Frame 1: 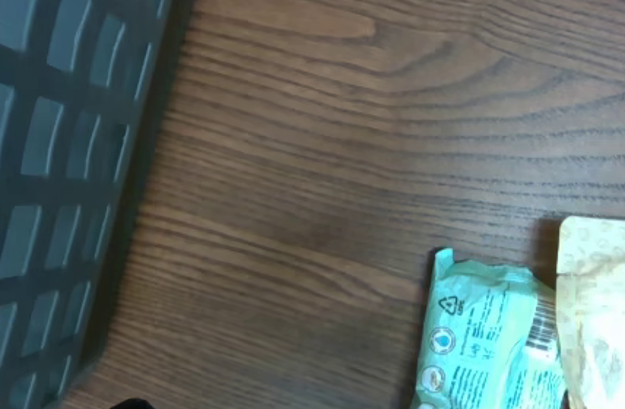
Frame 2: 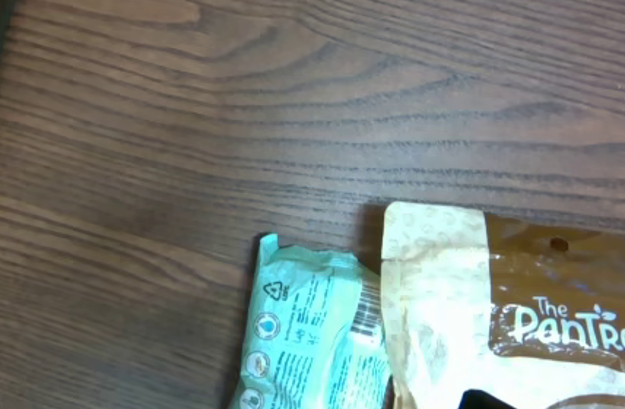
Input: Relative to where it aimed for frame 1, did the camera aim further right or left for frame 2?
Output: right
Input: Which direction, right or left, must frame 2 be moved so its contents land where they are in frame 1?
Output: right
